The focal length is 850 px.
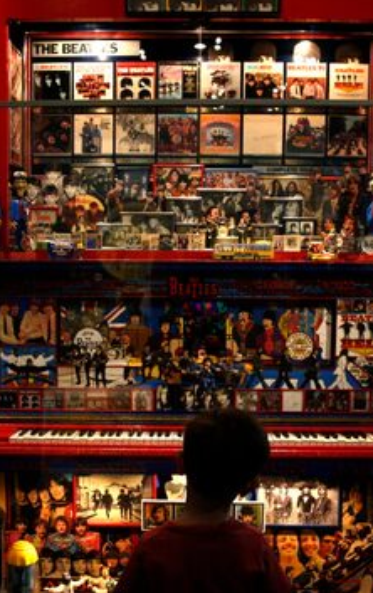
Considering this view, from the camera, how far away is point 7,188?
363 cm

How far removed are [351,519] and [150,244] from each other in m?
1.48

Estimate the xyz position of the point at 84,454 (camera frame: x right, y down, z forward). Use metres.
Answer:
(-0.40, 0.62, 3.28)

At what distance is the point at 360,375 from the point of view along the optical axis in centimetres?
352

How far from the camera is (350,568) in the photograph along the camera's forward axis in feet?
11.7

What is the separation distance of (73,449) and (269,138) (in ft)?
5.34

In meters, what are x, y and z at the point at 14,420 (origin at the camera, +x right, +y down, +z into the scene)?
(-0.72, 0.52, 3.49)

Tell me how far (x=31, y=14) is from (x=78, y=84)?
1.18ft

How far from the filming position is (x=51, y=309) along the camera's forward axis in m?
3.53

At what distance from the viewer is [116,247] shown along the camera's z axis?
358 cm

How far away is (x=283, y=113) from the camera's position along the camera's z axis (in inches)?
151

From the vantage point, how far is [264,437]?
6.30 ft

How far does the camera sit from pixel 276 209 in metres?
3.70

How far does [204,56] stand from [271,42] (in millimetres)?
302

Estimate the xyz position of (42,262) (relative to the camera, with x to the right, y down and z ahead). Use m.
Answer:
(-0.58, -0.13, 3.45)

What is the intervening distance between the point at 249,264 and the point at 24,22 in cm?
141

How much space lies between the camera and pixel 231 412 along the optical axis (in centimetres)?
193

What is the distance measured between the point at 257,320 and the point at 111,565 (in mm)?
1262
